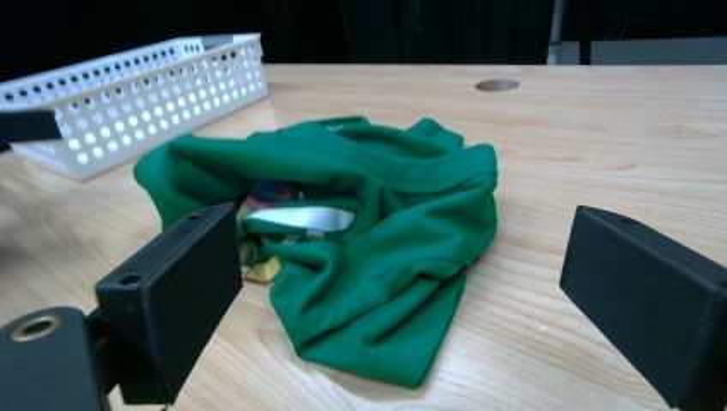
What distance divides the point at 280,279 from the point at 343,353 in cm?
4.7

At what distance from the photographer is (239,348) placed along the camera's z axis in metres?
0.17

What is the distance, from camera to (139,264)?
0.224ft

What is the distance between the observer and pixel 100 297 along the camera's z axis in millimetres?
62

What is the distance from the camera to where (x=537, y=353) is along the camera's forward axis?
147mm

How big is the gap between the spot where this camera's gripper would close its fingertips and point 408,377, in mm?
64

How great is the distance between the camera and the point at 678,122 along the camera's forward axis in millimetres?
290

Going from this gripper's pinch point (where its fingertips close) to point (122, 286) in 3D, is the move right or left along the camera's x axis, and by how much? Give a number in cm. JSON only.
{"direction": "left", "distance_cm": 4.9}

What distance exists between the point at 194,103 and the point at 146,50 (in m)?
0.21

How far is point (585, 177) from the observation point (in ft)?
0.80

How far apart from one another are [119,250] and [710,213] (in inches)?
14.19

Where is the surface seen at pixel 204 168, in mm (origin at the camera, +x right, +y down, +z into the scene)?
(-84, -20, 199)

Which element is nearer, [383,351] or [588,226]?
[588,226]

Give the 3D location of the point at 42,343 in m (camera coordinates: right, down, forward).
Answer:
(-0.048, 0.021, 0.055)

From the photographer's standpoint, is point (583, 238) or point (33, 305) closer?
point (583, 238)

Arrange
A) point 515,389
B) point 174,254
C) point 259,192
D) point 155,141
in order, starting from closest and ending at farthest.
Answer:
point 174,254 → point 515,389 → point 259,192 → point 155,141

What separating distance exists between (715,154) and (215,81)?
1.591ft

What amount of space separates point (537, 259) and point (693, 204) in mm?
102

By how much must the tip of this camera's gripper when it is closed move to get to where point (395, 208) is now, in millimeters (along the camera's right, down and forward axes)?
(9, -7, 88)

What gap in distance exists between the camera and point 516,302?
0.17m

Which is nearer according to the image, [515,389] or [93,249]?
[515,389]

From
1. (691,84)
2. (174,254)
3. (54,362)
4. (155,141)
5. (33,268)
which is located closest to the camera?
(54,362)

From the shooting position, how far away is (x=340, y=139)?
0.679 feet

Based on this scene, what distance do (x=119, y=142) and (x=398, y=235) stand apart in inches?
13.85

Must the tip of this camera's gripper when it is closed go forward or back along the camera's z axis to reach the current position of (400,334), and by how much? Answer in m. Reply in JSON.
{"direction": "forward", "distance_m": 0.046}

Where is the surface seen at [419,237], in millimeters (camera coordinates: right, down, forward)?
(27, 15, 177)

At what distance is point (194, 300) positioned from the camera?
0.08m
